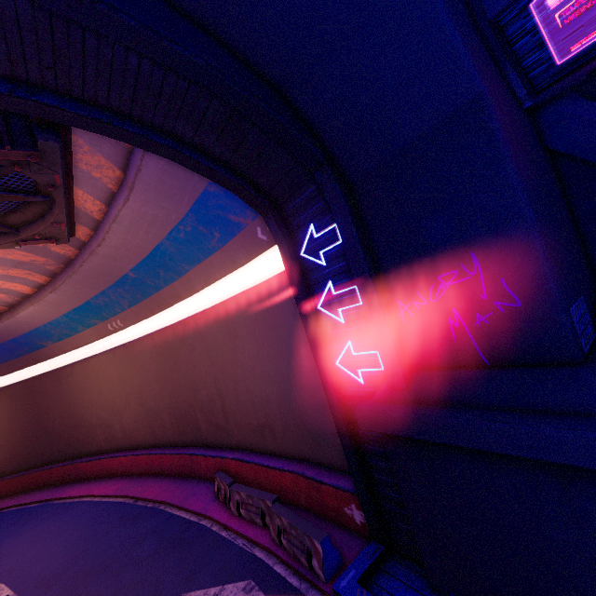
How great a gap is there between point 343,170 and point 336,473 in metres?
8.45

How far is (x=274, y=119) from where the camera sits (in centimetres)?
534

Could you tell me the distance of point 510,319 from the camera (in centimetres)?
435

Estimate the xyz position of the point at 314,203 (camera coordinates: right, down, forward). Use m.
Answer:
(0.37, -2.13, 6.71)

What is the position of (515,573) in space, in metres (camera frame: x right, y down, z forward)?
(3.41, 4.31, 4.67)

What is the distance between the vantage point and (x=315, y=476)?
364 inches

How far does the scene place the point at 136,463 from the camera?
57.2 feet

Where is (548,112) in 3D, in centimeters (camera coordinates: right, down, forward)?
(431, -319, 512)

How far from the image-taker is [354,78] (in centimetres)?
477

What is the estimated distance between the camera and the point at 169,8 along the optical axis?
174 inches

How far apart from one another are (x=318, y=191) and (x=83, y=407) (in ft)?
73.2

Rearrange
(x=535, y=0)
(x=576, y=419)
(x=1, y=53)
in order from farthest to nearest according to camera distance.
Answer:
(x=1, y=53), (x=535, y=0), (x=576, y=419)

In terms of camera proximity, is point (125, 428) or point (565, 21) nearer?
point (565, 21)

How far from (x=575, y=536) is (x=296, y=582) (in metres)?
6.48

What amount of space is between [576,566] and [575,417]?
87.4 inches

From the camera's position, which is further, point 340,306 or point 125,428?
point 125,428

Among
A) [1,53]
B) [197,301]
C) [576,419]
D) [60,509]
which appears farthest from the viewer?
[60,509]

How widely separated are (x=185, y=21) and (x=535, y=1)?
4.96 meters

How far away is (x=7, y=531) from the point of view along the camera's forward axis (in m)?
15.9

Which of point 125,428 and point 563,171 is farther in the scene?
point 125,428

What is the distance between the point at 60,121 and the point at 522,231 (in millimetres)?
7894

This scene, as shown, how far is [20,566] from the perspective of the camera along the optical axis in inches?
477

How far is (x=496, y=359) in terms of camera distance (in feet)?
15.1
